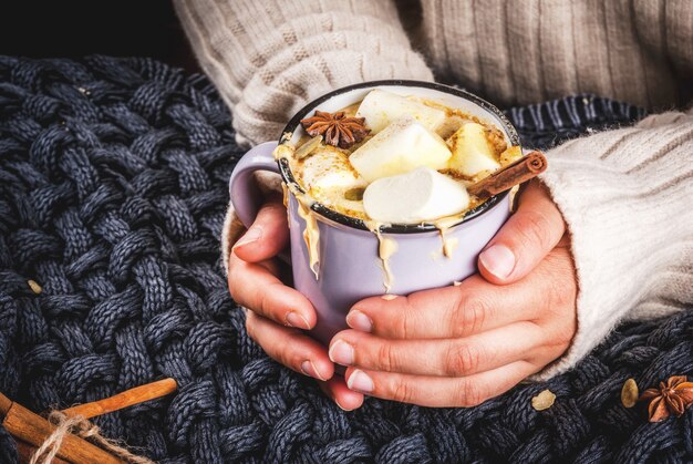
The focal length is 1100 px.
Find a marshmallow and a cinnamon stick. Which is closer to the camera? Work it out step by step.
Marshmallow: at (414, 197), depth ≈ 36.4 cm
Cinnamon stick: at (124, 399), depth ≈ 42.9 cm
Comparison: 36.4 < 42.9
Answer: marshmallow
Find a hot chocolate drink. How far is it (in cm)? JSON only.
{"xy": [394, 166], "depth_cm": 38.6}
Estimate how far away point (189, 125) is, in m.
0.533
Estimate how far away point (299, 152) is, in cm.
39.9
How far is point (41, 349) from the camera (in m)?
0.451
